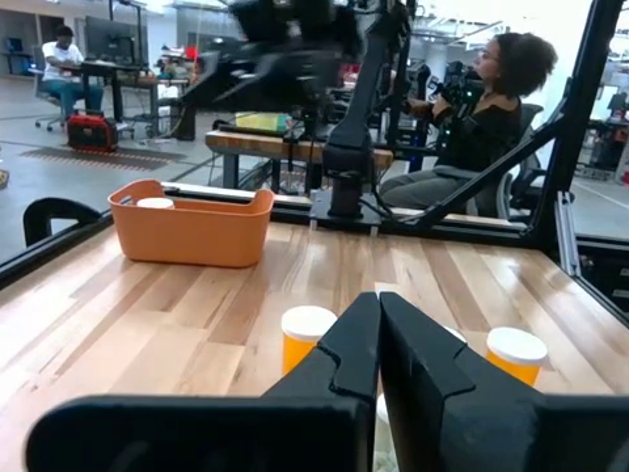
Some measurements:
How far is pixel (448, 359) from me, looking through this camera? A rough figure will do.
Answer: ~7 centimeters
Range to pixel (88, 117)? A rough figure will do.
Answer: ~463 centimeters
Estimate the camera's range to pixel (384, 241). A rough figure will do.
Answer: ~71 centimeters
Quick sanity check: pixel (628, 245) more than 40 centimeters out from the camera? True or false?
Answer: true
